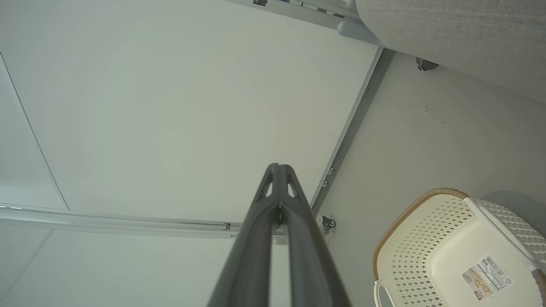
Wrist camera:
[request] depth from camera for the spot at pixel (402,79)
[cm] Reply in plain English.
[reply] The spot at pixel (402,79) is at a depth of 66.3 centimetres.
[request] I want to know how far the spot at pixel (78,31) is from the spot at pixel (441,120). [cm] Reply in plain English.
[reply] The distance separating the spot at pixel (78,31) and the spot at pixel (441,120) is roughly 103.8 centimetres.
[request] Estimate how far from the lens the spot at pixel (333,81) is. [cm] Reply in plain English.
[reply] The distance between the lens and the spot at pixel (333,81) is 73.4 centimetres.
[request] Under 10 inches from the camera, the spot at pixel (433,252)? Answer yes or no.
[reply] no
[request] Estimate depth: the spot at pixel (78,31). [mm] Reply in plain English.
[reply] Along the camera's viewing axis, the spot at pixel (78,31) is 582 millimetres out.
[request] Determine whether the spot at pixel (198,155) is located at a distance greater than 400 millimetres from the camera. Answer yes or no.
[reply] yes
